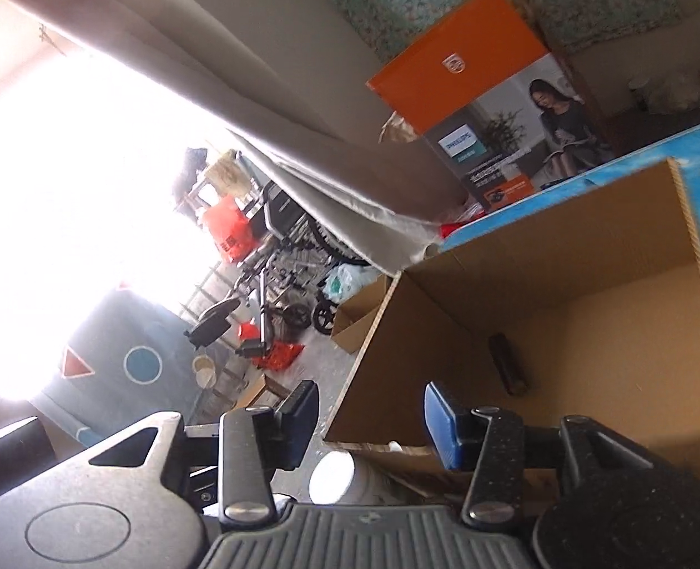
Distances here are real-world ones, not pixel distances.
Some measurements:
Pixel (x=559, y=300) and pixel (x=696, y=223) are 0.200 m apart.
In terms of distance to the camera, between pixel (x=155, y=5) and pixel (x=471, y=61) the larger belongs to pixel (x=155, y=5).
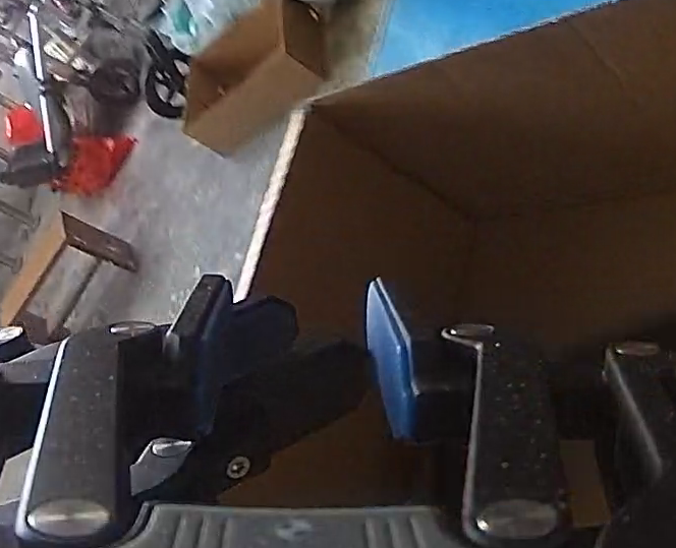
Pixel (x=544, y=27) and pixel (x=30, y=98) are 1.809 m apart.
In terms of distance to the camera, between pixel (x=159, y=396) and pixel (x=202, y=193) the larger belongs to pixel (x=202, y=193).
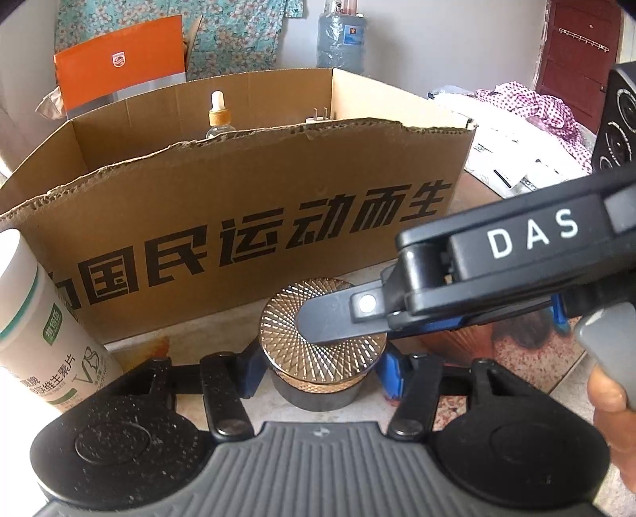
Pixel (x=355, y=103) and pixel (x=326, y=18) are 1.402 m apart.
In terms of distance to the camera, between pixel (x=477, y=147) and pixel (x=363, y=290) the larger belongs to pixel (x=477, y=147).
